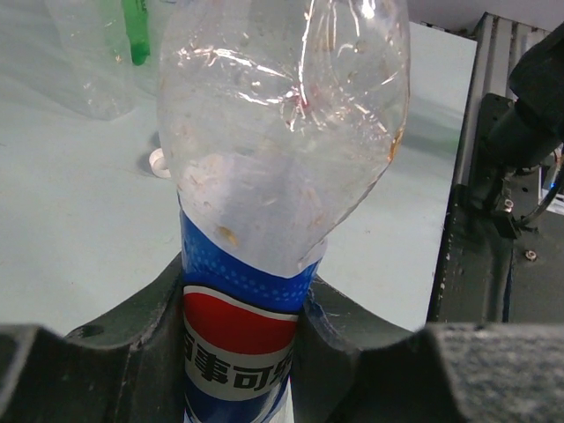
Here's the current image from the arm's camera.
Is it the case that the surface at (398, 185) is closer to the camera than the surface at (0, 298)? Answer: No.
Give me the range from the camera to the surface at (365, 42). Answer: 79 mm.
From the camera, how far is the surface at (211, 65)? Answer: 73 mm.
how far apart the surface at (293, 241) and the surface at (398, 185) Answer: 368 mm.
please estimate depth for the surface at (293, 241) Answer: 81 mm.
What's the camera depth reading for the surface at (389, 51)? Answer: 81 mm.
